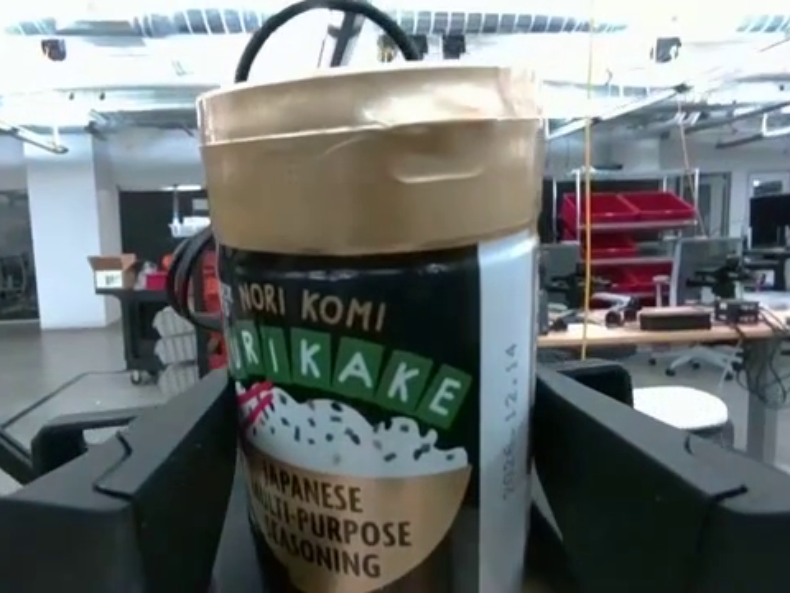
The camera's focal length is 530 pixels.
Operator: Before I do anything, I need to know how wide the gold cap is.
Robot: 0.023 m.
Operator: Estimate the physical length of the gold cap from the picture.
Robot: 0.051 m.
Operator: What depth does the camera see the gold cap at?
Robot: 0.068 m.
